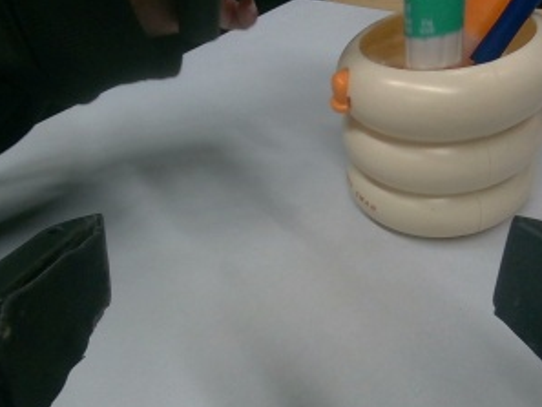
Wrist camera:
Prompt: Give me the depth of point (207, 400). [centimetres]
Response: Approx. 18.7 centimetres

Prompt: Could you estimate how far point (322, 90) is from the camera? [centimetres]
Response: Approx. 38.3 centimetres

Prompt: Which sits in front relative to the camera, point (489, 229) or point (522, 150)?
Response: Point (522, 150)

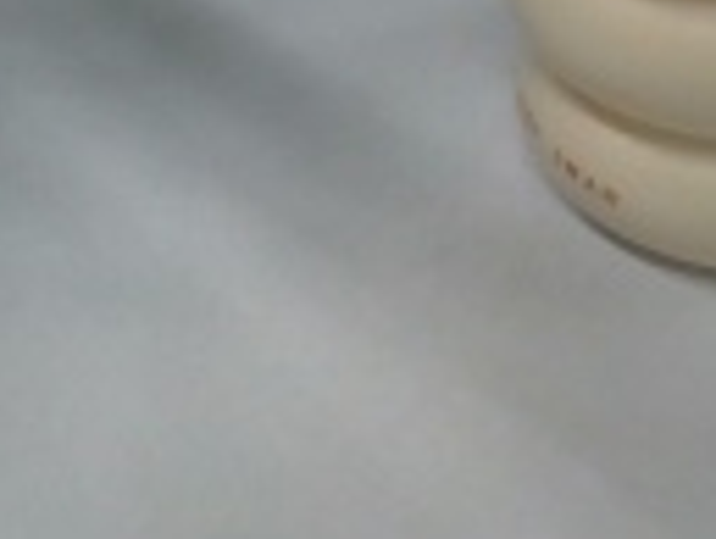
Prompt: Give me the depth of point (47, 197). [centimetres]
Response: Approx. 29.5 centimetres

Prompt: Could you estimate how far point (19, 175) is from the camera? [centimetres]
Response: Approx. 30.3 centimetres

Prompt: Which sits in front relative to the camera, point (696, 352) or point (324, 36)?
Response: Point (696, 352)

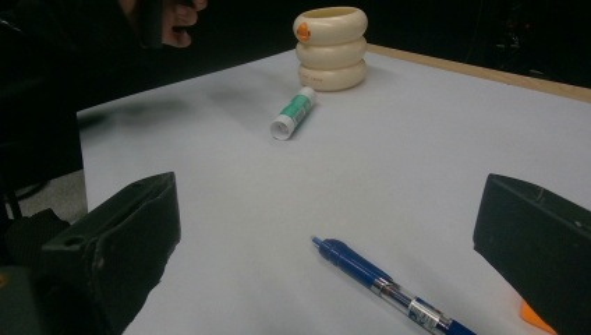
Prompt: Give me the depth of point (102, 193). [centimetres]
Response: Approx. 29.7 centimetres

Prompt: Could you estimate how far point (229, 253) is from the camera? [centimetres]
Response: Approx. 21.9 centimetres

Prompt: Which sits in front relative to the camera, point (381, 80) or point (156, 38)?
Response: Point (156, 38)

